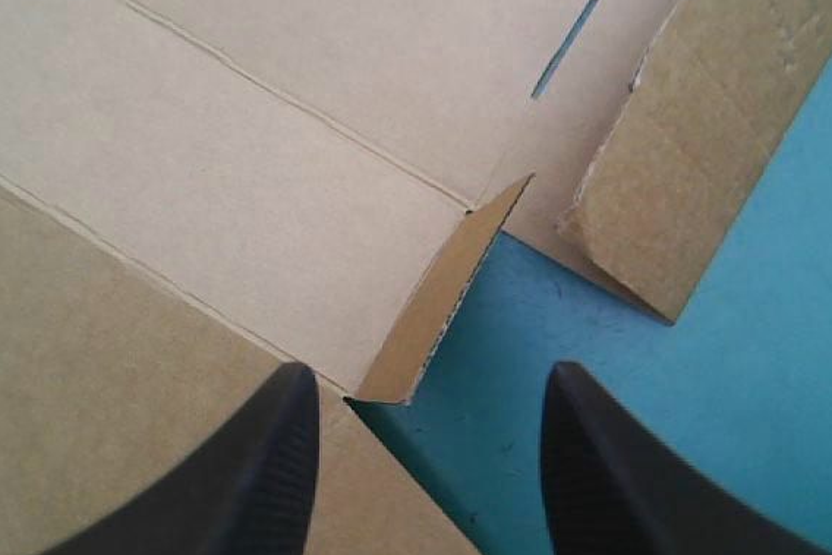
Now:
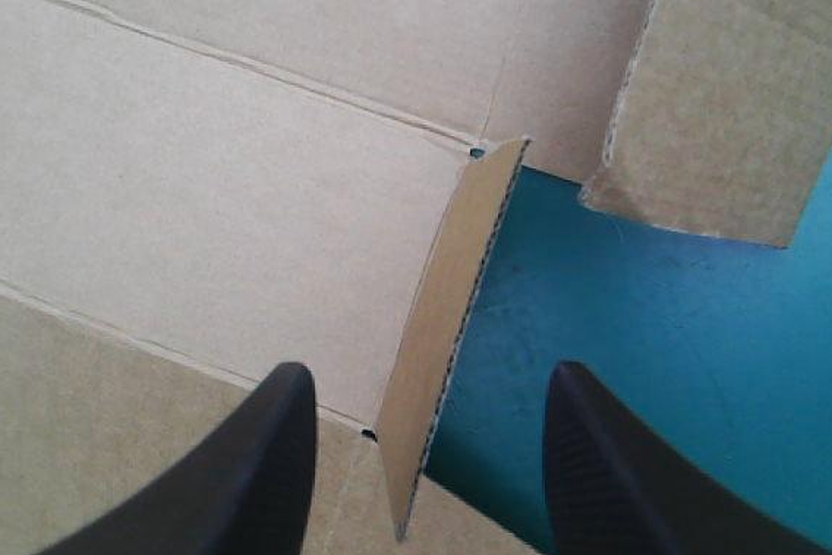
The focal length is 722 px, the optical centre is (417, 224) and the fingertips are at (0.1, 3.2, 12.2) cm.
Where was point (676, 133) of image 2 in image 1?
[617, 202]
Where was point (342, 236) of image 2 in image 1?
[360, 249]
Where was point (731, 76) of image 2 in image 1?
[655, 180]
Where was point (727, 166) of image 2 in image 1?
[644, 239]
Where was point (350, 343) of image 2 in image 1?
[348, 328]
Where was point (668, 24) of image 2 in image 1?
[625, 132]
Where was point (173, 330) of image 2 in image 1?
[212, 290]
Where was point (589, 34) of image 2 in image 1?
[563, 150]
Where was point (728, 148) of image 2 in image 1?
[646, 227]
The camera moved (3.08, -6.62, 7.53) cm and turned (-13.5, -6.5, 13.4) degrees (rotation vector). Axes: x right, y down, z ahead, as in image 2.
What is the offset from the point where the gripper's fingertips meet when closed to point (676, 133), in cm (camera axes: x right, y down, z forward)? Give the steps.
Same point in image 1: (617, 202)
Lens distortion: small
Corrected for the turn = (617, 202) rotated by (13.5, 6.5, -13.4) degrees = (687, -37)
Parallax in y = -37 - 133 = -170 px
Pixels from centre = -37 - 224 = -261 px
Depth = (focal length · move down - pixels from centre · move ahead) / parallax = (722 · (-6.62) - (-261) · 7.53) / (-170) = (-4779.64 - (-1965.33)) / (-170) = -2814.31 / (-170) = 16.6 cm
Right of the camera = (x - centre x) · depth / focal length = (676 - 417) · 16.6 / 722 = 6.0 cm
Down from the camera = (y - centre y) · depth / focal length = (133 - 224) · 16.6 / 722 = -2.1 cm
Offset = (right, down, depth) - fingertips = (6.0, -2.1, 16.6) - (0.1, 3.2, 12.2) = (5.9, -5.3, 4.4) cm
Would closing now pinch that exact spot? no
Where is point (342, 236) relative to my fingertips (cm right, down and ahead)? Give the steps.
Same point in image 1: (360, 249)
Lens distortion: small
Corrected for the turn = (360, 249) rotated by (13.5, 6.5, -13.4) degrees = (429, 82)
Parallax in y = 82 - 236 = -154 px
Pixels from centre = 82 - 224 = -142 px
Depth = (focal length · move down - pixels from centre · move ahead) / parallax = (722 · (-6.62) - (-142) · 7.53) / (-154) = (-4779.64 - (-1069.26)) / (-154) = -3710.38 / (-154) = 24.1 cm
Right of the camera = (x - centre x) · depth / focal length = (342 - 417) · 24.1 / 722 = -2.5 cm
Down from the camera = (y - centre y) · depth / focal length = (236 - 224) · 24.1 / 722 = 0.4 cm
Offset = (right, down, depth) - fingertips = (-2.5, 0.4, 24.1) - (0.1, 3.2, 12.2) = (-2.6, -2.8, 11.9) cm
Would closing now pinch that exact spot? no
